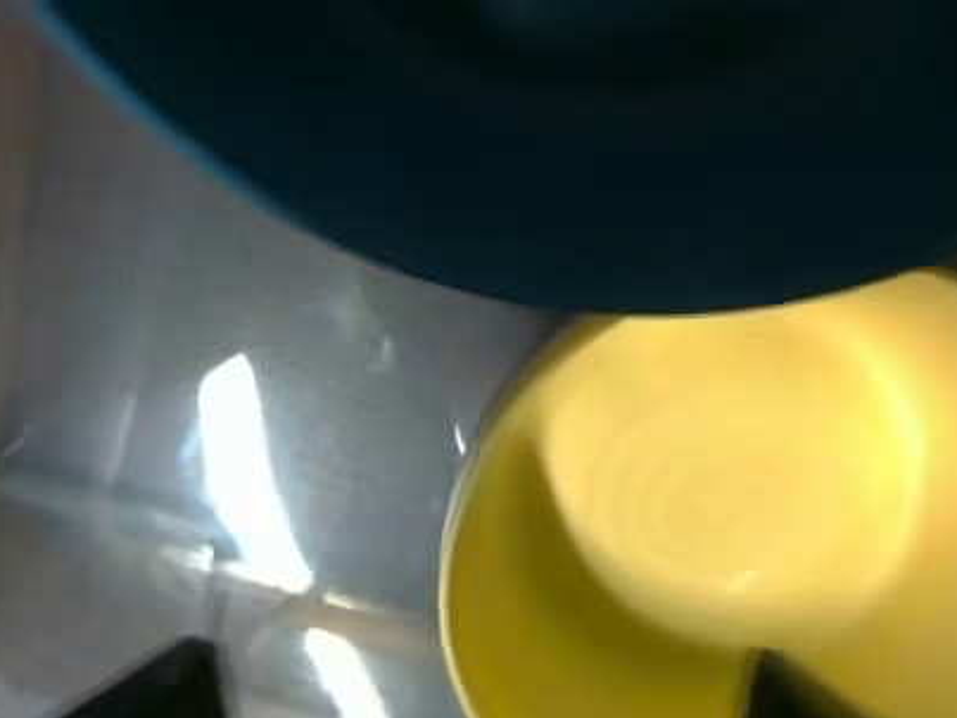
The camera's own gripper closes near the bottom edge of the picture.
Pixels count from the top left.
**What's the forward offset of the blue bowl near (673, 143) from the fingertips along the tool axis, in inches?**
3.0 inches

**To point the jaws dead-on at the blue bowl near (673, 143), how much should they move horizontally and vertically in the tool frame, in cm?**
right by 3.6 centimetres and up by 6.0 centimetres

